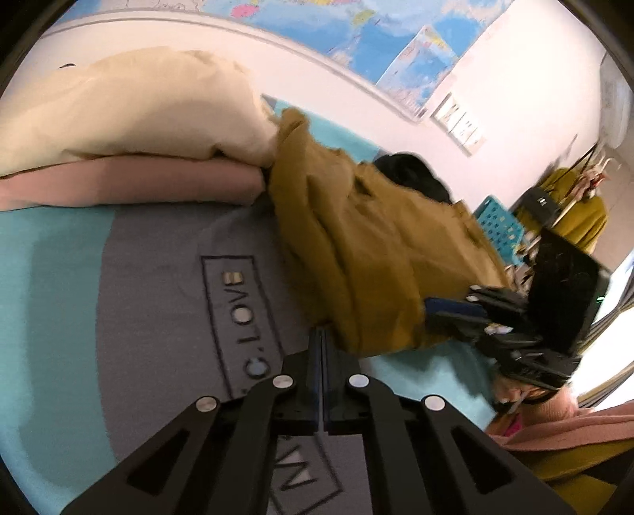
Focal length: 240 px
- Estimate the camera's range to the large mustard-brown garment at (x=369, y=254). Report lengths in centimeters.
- Close to 16.5 centimeters.
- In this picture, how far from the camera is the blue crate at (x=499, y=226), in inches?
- Looks like 30.3 inches.
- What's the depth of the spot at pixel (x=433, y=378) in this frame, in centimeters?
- It's about 19.9 centimeters away.
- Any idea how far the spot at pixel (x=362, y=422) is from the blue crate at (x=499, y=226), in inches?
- Looks like 40.7 inches.
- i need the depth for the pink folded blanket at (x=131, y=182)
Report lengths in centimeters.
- It's roughly 12.1 centimeters from the lens.
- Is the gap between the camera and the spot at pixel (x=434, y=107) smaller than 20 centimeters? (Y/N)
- N.
